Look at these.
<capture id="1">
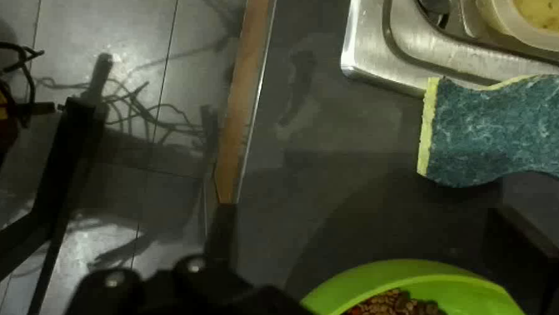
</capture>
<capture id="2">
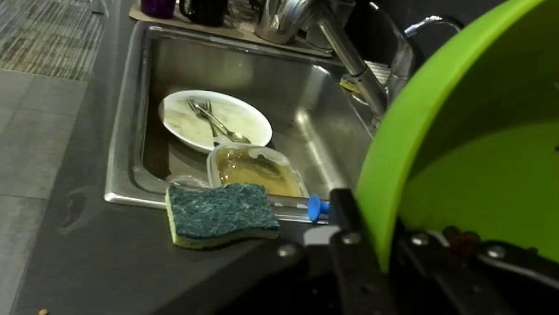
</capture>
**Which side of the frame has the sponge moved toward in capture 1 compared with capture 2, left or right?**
right

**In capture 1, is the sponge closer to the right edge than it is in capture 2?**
yes

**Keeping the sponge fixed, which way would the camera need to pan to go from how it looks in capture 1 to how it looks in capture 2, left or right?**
right

